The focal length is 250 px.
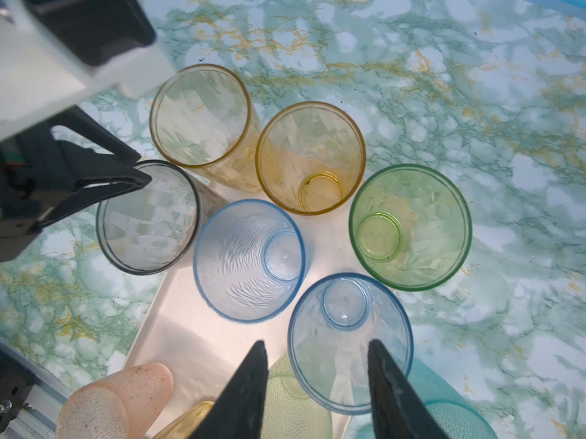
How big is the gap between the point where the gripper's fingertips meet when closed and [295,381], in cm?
13.7

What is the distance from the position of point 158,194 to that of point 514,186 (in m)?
0.403

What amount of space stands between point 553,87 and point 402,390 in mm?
447

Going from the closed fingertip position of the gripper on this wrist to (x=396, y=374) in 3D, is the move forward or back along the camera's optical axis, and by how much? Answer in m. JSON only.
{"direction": "back", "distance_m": 0.022}

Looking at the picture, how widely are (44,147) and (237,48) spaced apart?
1.052 ft

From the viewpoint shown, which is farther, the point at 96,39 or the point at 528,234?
the point at 528,234

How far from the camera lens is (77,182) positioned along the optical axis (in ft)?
0.474

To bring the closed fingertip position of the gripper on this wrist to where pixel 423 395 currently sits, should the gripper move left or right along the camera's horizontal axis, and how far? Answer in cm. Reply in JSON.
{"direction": "right", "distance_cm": 9.5}

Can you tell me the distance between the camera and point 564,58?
0.304 m

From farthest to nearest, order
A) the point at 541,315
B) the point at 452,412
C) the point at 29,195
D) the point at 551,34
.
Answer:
the point at 551,34
the point at 541,315
the point at 452,412
the point at 29,195

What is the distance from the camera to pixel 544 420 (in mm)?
256

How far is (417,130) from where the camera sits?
318 mm

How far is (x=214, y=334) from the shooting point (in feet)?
1.043

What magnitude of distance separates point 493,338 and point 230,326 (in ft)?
1.029

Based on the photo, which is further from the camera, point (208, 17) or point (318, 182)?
point (208, 17)

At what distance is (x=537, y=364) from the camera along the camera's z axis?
10.39 inches

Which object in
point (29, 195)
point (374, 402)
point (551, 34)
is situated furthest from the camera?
point (551, 34)

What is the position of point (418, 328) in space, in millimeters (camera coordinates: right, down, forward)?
(152, 122, 287)

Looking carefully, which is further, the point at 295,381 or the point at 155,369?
the point at 155,369

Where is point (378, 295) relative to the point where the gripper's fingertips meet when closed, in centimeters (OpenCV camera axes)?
(5.3, 0.1, 7.3)

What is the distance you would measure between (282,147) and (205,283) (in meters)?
0.120

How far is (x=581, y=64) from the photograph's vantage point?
0.300 metres

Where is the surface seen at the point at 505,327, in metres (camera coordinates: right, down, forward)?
(0.250, 0.119, 0.274)

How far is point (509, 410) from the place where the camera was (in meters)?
0.263

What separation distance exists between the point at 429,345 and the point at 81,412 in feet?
1.190

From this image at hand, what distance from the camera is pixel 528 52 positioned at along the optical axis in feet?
1.022

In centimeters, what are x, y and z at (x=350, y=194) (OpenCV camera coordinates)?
(4.3, -1.7, 17.6)
